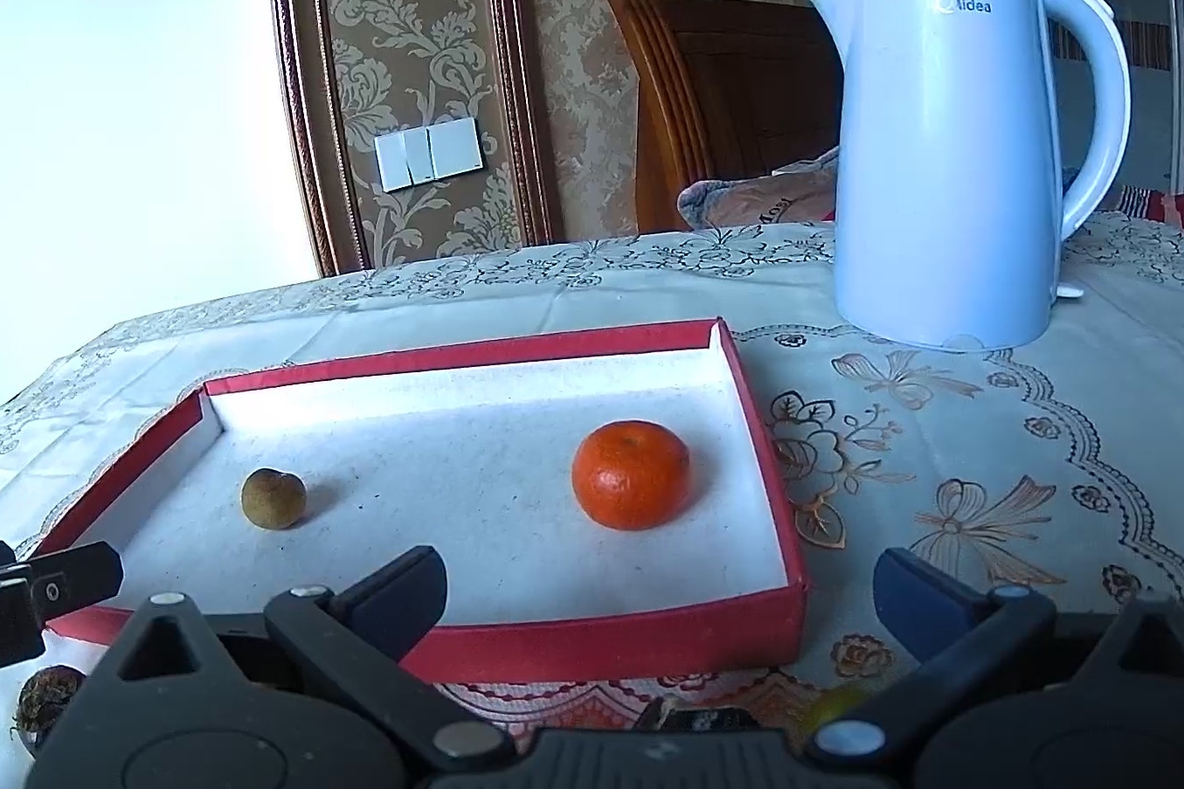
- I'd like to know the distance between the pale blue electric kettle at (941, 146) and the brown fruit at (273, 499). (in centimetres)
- around 37.5 cm
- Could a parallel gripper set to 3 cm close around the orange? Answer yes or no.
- no
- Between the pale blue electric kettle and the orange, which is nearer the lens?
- the orange
